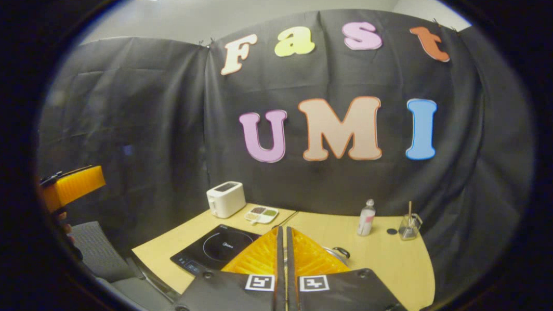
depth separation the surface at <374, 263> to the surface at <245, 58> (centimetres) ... 41.4
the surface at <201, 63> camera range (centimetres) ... 95.2
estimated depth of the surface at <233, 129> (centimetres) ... 93.0
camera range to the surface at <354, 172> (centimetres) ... 70.7
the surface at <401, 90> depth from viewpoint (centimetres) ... 52.9
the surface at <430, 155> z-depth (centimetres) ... 52.2
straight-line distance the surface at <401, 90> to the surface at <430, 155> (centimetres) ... 36.9
